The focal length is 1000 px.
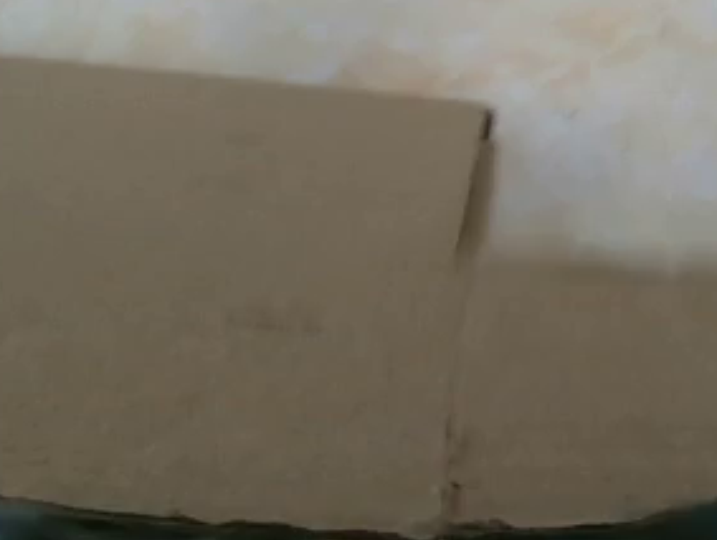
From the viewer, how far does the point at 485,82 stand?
35.8cm

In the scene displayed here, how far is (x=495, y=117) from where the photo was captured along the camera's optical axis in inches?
13.97

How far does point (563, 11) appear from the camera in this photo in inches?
14.12

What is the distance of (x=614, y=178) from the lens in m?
0.342

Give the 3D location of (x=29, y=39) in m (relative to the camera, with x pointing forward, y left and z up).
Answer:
(0.394, 0.130, 0.091)

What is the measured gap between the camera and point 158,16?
0.387 metres

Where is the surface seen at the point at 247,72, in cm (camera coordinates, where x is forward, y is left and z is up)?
(37.5, 4.2, 7.5)

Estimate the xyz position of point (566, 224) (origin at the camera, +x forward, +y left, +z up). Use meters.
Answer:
(0.342, -0.072, 0.016)

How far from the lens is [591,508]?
81 millimetres

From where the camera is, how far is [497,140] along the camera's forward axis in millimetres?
353

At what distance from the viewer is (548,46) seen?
35.7 cm

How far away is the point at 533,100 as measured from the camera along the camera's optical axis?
354 millimetres
